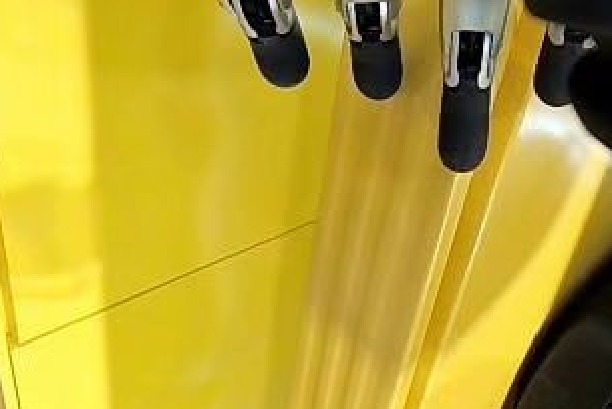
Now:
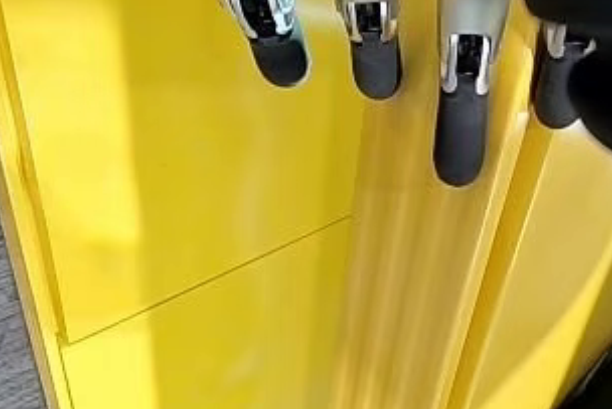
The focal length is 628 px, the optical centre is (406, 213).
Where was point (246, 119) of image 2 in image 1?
[211, 121]
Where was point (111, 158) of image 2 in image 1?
[71, 154]
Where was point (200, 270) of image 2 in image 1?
[159, 273]
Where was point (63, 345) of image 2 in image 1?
[13, 346]
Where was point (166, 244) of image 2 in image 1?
[124, 245]
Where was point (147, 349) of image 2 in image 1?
[102, 352]
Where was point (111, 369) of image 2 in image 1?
[63, 372]
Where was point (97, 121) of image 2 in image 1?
[58, 116]
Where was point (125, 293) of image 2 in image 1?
[81, 293]
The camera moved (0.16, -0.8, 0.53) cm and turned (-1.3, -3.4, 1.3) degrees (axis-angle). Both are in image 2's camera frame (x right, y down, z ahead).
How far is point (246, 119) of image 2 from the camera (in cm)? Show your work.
Same point in image 1: (211, 121)
Lens distortion: small
With the camera's turn undone = (211, 121) rotated by (1.3, 3.4, -1.3) degrees = (248, 112)
Shift in y = 112 - 119 = -7 px, too small to triangulate
Estimated depth ~ 57.8 cm
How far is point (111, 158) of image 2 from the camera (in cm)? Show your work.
Same point in image 1: (71, 154)
Lens distortion: small
With the camera's turn undone = (71, 154) rotated by (1.3, 3.4, -1.3) degrees = (115, 149)
Shift in y = 149 - 158 = -9 px, too small to triangulate
Estimated depth ~ 49.4 cm
